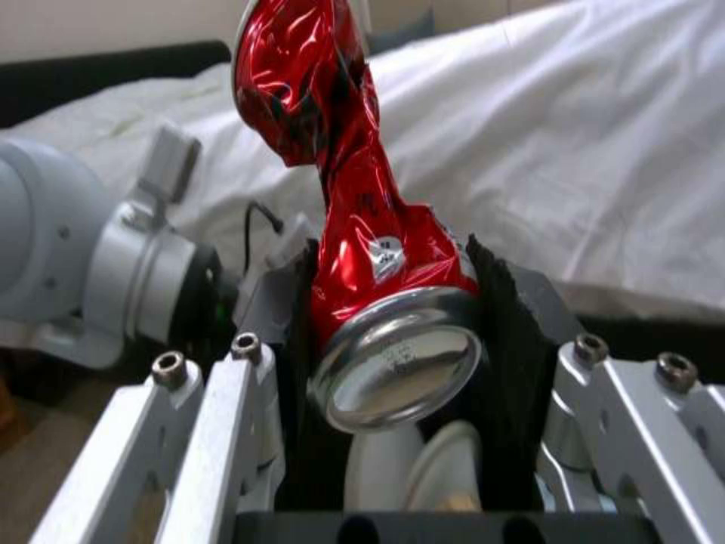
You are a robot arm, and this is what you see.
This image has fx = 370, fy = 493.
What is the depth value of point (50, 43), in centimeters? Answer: 139.5 cm.
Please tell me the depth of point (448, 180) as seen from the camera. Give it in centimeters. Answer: 36.7 cm.
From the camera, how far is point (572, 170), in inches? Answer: 12.5 in.
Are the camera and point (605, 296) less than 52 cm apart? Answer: Yep.
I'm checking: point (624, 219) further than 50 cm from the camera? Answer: Nope.
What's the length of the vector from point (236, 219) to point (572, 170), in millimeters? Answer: 396 mm.
